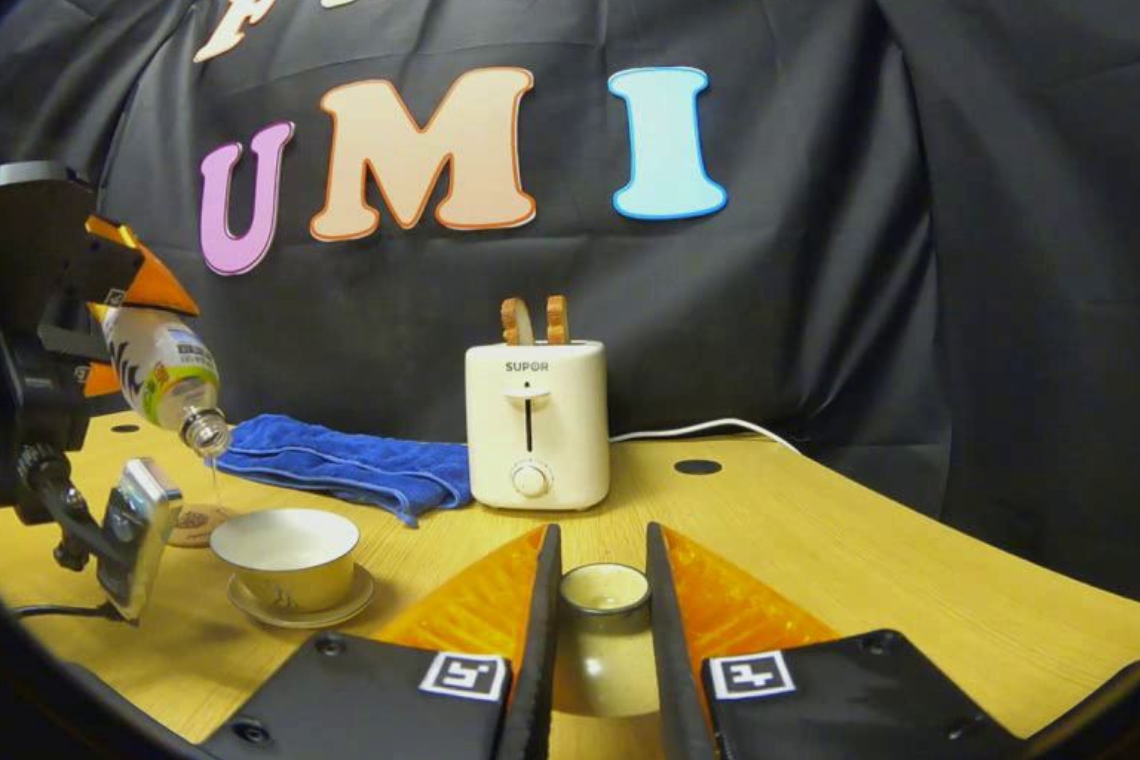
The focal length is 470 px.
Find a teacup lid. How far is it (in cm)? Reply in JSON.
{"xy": [603, 652], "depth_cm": 8.6}
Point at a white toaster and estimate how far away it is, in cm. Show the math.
Location: (538, 423)
Opposite edges: (467, 429), (605, 424)
Size in the image = sqrt((605 - 467)^2 + (429 - 424)^2) = 138 px
Physical size ≈ 13.2 cm
Distance = focal length * physical size / size in the image = 470 * 13.2 / 138 = 45.0 cm
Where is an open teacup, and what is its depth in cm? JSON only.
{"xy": [290, 551], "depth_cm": 20.8}
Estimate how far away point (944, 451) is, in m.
0.616
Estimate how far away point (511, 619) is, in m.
0.081
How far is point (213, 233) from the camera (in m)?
0.755
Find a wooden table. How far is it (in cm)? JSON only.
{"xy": [934, 607], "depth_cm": 18.8}
